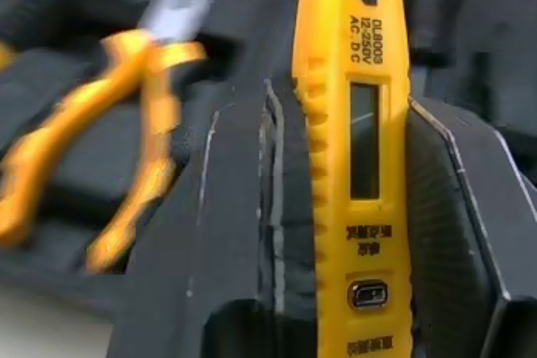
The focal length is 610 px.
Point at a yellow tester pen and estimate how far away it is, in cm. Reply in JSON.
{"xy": [351, 39], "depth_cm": 8.9}
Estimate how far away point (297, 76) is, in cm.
9.4
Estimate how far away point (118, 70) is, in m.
0.22
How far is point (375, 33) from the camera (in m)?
0.09
